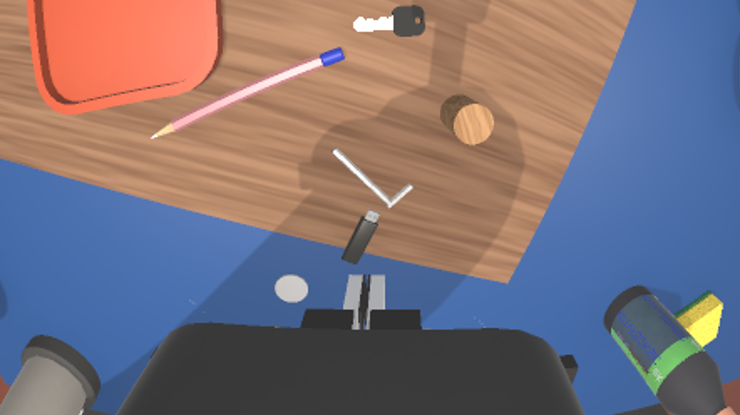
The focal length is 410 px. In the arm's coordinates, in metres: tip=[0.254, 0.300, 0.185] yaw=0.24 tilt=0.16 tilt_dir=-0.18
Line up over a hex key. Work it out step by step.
Hex key: at (369, 183)
Where the gripper would land: (351, 169)
Offset right in the picture ≈ 0.011 m
Offset up in the picture ≈ -0.009 m
Picture right, in the arm's axes = (cos(yaw), sin(yaw)) = (cos(0.24), sin(0.24)) = (0.971, 0.238)
Picture up, in the arm's axes = (-sin(yaw), cos(yaw)) = (-0.238, 0.971)
Move = offset right × picture right + offset up × picture up = 0.011 × (0.971, 0.238) + (-0.009) × (-0.238, 0.971) = (0.013, -0.006) m
Goal = tip + move = (0.254, 0.300) + (0.013, -0.006) = (0.267, 0.294) m
Distance to move = √(0.013² + (-0.006)²) = 0.014 m
Lined up before the move (within 0.02 m)? 0.014 < 0.02, so yes
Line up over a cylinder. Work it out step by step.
Cylinder: at (467, 119)
Where the gripper would land: (351, 169)
Offset right in the picture ≈ 0.063 m
Offset up in the picture ≈ 0.036 m
Picture right, in the arm's axes = (cos(yaw), sin(yaw)) = (cos(0.24), sin(0.24)) = (0.971, 0.238)
Picture up, in the arm's axes = (-sin(yaw), cos(yaw)) = (-0.238, 0.971)
Move = offset right × picture right + offset up × picture up = 0.063 × (0.971, 0.238) + 0.036 × (-0.238, 0.971) = (0.053, 0.050) m
Goal = tip + move = (0.254, 0.300) + (0.053, 0.050) = (0.307, 0.350) m
Distance to move = √(0.053² + 0.050²) = 0.073 m
Lined up before the move (within 0.02 m)? 0.073 ≥ 0.02, so no
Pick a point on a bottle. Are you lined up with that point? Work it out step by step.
Bottle: at (670, 360)
Where the gripper would land: (351, 169)
Offset right in the picture ≈ 0.241 m
Offset up in the picture ≈ -0.137 m
Picture right, in the arm's axes = (cos(yaw), sin(yaw)) = (cos(0.24), sin(0.24)) = (0.971, 0.238)
Picture up, in the arm's axes = (-sin(yaw), cos(yaw)) = (-0.238, 0.971)
Move = offset right × picture right + offset up × picture up = 0.241 × (0.971, 0.238) + (-0.137) × (-0.238, 0.971) = (0.267, -0.076) m
Goal = tip + move = (0.254, 0.300) + (0.267, -0.076) = (0.521, 0.224) m
Distance to move = √(0.267² + (-0.076)²) = 0.278 m
Lined up (within 0.02 m)? 0.278 ≥ 0.02, so no
